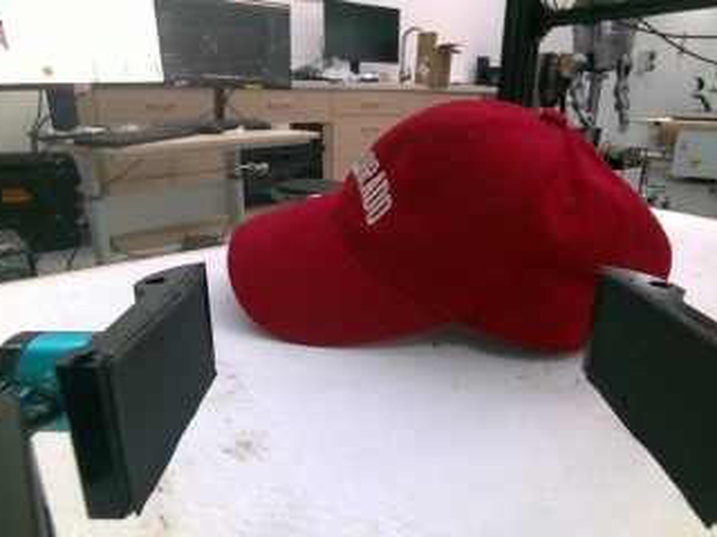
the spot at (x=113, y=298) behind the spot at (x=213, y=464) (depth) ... 15.6 centimetres
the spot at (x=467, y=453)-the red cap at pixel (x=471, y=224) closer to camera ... the spot at (x=467, y=453)
